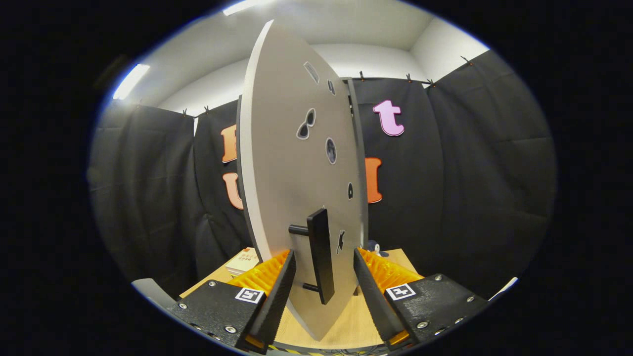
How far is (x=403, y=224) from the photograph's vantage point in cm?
94.4

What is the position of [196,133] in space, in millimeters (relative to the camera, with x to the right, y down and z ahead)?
(-1073, -505, 1017)

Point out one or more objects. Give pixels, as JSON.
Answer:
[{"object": "shoe cabinet door", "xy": [292, 163]}]

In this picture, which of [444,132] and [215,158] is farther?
[215,158]

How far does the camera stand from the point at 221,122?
988 millimetres

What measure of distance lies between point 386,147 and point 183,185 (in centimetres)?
148.9

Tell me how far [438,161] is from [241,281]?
3.836 feet

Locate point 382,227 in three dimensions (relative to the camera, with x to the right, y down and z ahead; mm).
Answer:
(401, 324, 972)

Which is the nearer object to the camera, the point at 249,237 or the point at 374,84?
the point at 374,84

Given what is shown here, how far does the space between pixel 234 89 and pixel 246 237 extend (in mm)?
1356

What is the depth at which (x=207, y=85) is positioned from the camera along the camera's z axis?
0.997 m

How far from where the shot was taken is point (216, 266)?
3.144ft

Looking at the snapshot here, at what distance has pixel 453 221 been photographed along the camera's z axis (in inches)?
31.39

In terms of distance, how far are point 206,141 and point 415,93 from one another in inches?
64.29

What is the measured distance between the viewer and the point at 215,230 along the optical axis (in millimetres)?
1053

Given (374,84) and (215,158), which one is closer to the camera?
(374,84)

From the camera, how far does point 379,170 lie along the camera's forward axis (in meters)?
0.942

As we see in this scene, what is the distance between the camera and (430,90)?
0.787 metres
